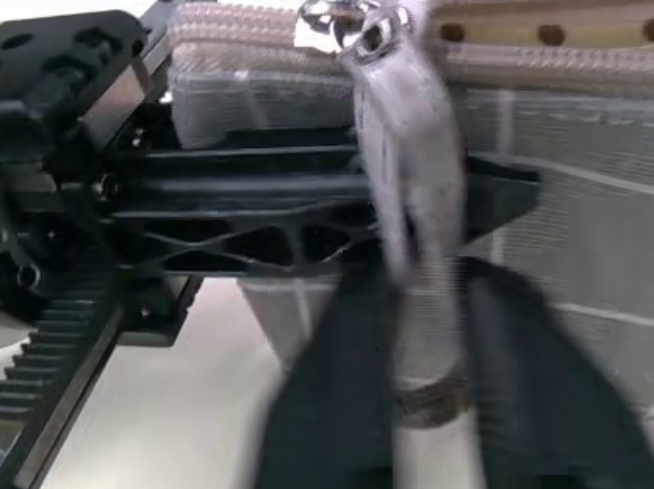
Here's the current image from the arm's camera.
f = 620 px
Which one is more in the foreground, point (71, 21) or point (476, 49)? point (476, 49)
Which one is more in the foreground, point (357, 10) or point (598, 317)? point (357, 10)
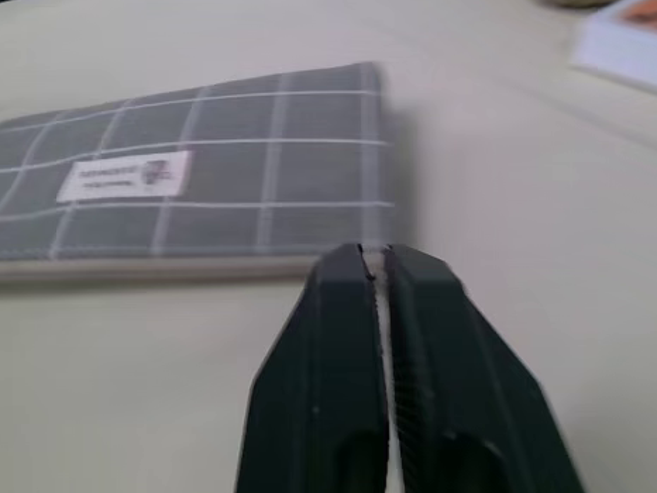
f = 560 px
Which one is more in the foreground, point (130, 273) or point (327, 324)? point (327, 324)
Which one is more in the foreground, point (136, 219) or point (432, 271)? point (432, 271)
